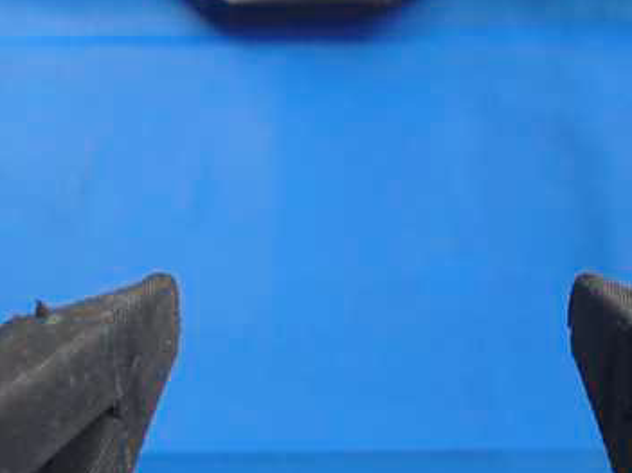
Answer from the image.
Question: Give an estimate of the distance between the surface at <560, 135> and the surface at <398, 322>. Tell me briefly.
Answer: Somewhere around 15 cm.

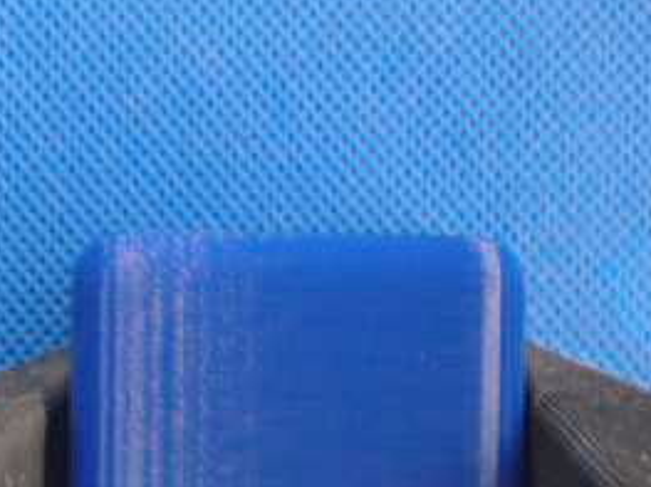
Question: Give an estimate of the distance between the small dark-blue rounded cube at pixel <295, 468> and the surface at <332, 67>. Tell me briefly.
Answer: Somewhere around 6 cm.

